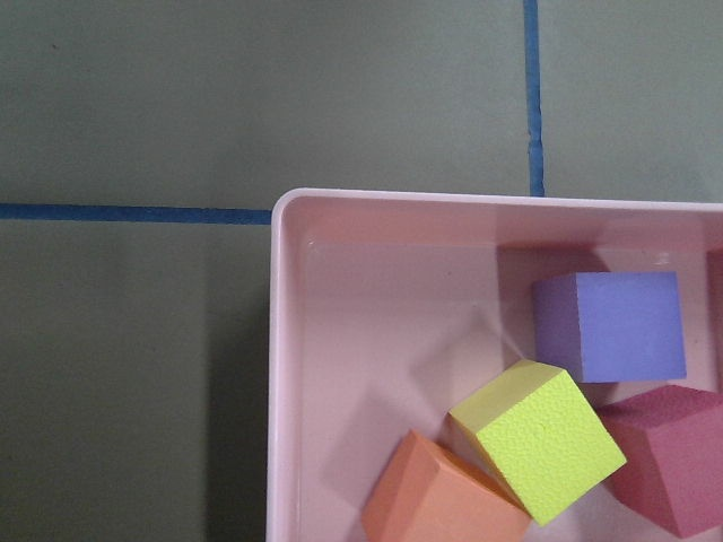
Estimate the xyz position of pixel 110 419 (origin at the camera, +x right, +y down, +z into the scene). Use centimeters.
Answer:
(-15.7, 9.1, 32.8)

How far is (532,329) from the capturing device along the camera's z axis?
1.151ft

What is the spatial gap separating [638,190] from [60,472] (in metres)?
0.42

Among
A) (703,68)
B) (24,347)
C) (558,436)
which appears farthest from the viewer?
(703,68)

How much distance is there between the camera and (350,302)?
1.128 ft

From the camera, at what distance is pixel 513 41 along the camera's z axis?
36.8cm

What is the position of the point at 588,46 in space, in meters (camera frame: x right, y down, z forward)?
(0.160, -0.161, 0.371)

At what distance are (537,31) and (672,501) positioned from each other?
0.31 metres

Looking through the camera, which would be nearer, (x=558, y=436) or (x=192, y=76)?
(x=558, y=436)

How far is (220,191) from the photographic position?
344 millimetres

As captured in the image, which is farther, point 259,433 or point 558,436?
point 259,433

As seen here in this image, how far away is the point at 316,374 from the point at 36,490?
185 millimetres

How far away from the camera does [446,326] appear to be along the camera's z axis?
34.7 cm

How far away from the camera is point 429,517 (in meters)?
0.29

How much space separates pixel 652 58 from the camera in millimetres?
374

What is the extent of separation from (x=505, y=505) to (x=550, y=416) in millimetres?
55

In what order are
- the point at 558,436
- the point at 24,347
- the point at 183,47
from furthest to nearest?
the point at 183,47 > the point at 24,347 > the point at 558,436

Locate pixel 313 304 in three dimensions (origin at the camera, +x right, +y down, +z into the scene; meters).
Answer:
(-0.032, 0.020, 0.342)

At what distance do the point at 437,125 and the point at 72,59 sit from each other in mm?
246

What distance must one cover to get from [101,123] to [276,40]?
0.420ft

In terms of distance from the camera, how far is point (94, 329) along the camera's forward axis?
0.33m

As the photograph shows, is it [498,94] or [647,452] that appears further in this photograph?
[498,94]

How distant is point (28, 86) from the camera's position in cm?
34.1
